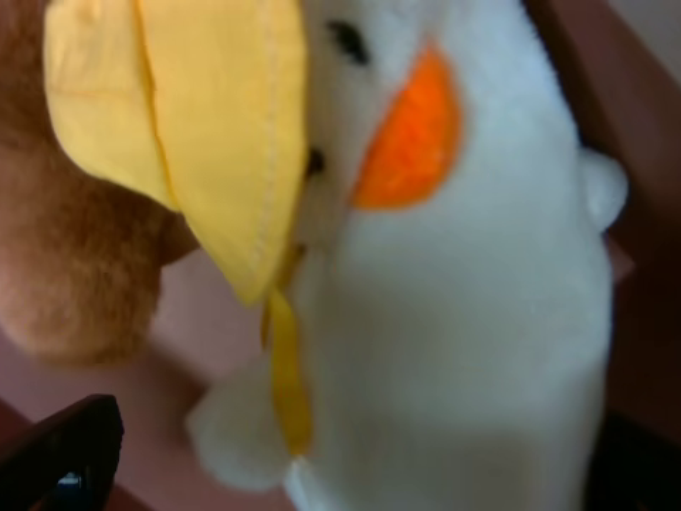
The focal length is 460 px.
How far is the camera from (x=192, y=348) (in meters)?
0.156

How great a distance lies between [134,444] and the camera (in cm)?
16.4

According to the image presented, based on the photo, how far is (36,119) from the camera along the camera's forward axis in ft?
0.243

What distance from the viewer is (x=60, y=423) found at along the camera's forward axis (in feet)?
0.251

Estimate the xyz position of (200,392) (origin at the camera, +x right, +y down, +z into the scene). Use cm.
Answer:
(-4.9, 4.8, 16.0)

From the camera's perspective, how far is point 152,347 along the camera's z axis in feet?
0.512

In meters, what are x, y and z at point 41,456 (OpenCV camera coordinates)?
(-0.047, 0.032, 0.071)

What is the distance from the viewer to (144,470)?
166mm

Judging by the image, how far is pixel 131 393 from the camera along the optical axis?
16.0 cm

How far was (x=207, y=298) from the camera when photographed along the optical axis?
0.152 m

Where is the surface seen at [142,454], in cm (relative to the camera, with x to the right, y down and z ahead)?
(-7.2, 7.2, 16.5)

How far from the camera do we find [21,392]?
0.159m
